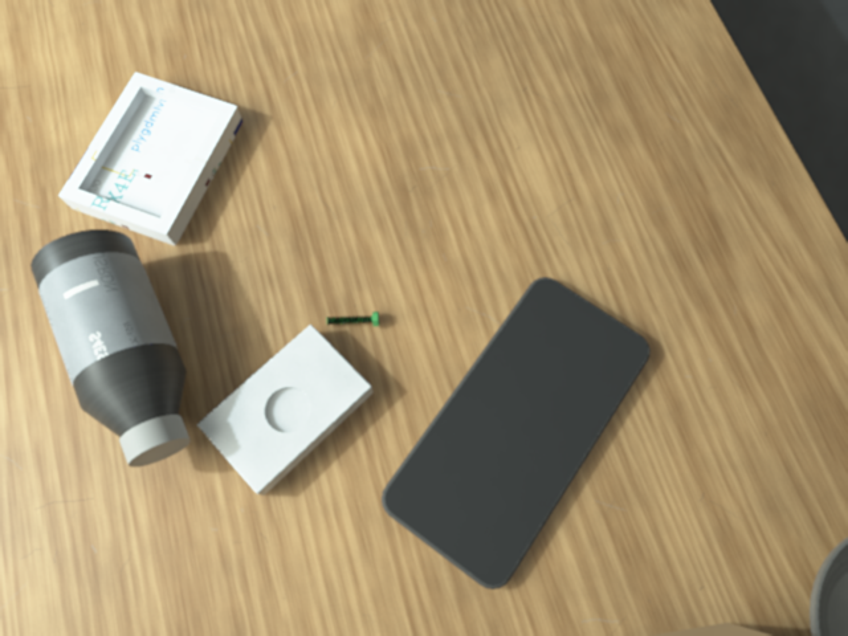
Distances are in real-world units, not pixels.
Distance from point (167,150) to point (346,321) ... 15.6 cm
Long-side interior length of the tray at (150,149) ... 7.7 cm
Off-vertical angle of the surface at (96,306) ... 81°
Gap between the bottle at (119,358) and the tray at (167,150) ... 1.3 cm
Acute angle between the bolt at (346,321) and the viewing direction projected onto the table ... 85°
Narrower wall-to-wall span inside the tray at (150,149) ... 5.4 cm
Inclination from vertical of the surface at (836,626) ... 89°
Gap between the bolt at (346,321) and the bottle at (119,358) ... 7.8 cm
